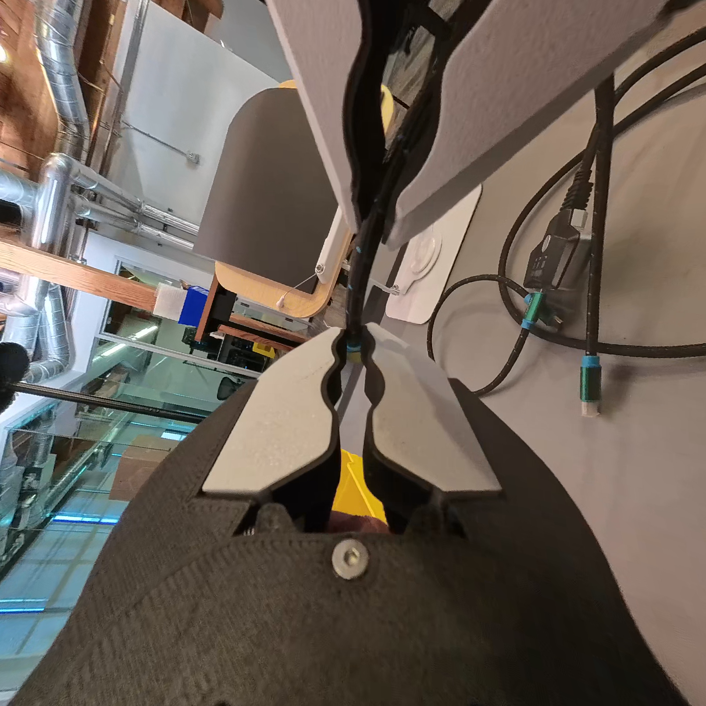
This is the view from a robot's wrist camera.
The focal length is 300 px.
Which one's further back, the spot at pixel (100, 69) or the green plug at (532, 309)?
The spot at pixel (100, 69).
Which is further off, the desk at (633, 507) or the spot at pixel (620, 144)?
The spot at pixel (620, 144).
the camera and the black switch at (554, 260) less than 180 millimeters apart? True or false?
False.
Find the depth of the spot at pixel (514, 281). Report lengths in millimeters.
296 millimeters.
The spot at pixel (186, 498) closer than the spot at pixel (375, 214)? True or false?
True.
